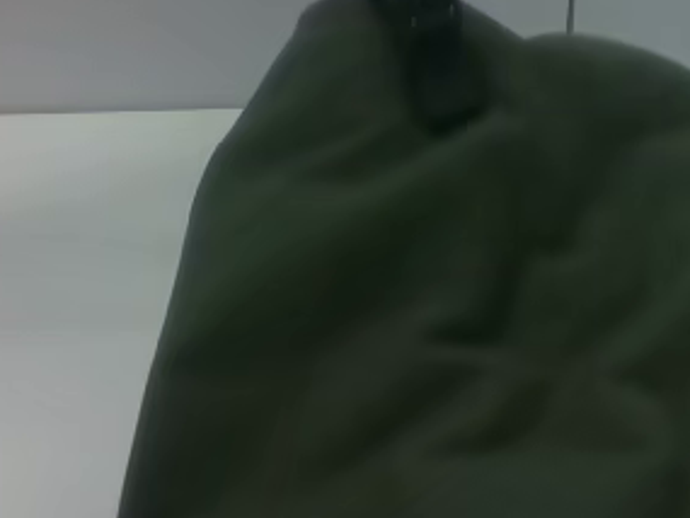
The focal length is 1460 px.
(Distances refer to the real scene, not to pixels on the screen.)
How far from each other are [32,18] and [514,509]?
0.438 meters

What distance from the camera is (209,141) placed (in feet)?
2.357

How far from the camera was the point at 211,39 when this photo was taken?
2.475 ft

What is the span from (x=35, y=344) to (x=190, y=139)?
21.9 centimetres

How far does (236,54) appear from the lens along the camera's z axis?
0.759 m

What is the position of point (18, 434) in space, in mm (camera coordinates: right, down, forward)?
(-100, 54, 471)

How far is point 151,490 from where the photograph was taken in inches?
15.68

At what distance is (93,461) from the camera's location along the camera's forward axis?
456 millimetres

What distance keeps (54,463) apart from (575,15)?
1.419ft

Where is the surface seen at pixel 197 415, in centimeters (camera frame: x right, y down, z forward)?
(-4.0, 4.3, 41.3)

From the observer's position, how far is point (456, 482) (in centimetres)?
40.2

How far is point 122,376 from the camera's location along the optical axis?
1.656ft

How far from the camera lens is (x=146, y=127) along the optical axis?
73.7cm

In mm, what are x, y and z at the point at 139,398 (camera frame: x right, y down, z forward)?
(-66, 45, 491)

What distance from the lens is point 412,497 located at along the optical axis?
0.398m
